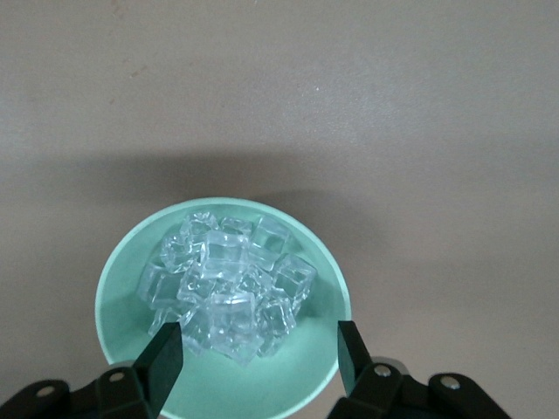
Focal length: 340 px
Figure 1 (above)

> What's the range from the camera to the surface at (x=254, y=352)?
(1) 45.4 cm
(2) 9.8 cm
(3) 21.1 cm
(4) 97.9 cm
3
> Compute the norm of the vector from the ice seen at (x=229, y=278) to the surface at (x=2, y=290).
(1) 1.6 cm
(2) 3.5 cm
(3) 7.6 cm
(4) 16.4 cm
4
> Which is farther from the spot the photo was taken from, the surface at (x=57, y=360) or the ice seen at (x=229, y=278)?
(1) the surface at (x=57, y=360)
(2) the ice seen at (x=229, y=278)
1
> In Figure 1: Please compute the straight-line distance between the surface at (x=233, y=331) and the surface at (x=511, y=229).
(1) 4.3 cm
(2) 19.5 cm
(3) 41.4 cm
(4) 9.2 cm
2
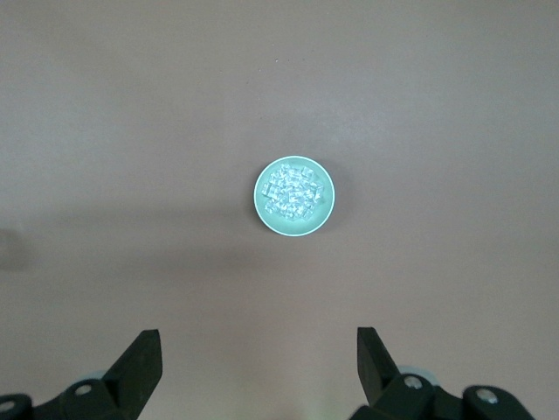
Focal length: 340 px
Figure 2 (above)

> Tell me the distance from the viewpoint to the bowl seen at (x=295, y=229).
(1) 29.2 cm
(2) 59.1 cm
2
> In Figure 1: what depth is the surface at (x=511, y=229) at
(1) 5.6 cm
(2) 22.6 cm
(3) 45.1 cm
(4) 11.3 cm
2
